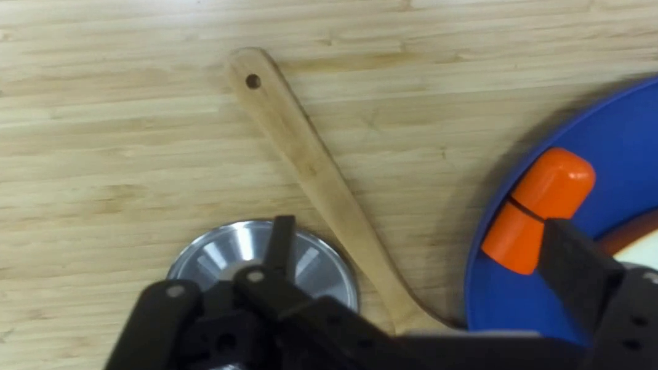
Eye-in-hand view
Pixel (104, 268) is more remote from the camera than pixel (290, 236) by 5.4 in.
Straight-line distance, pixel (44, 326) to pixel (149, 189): 4.8 in.
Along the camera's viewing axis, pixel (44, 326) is 11.5 in out.
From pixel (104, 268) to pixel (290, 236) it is 7.4 in.
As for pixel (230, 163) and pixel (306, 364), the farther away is pixel (230, 163).
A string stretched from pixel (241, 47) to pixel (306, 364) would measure 6.9 in.
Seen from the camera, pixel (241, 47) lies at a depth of 9.0 in.
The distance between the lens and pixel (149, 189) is 10.1 in.
